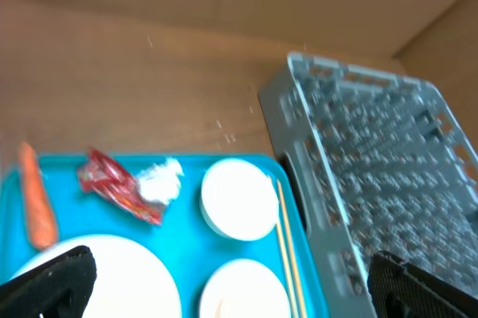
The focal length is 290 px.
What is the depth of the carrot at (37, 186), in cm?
34.7
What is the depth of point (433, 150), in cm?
71.8
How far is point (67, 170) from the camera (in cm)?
37.8
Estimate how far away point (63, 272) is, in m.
0.078
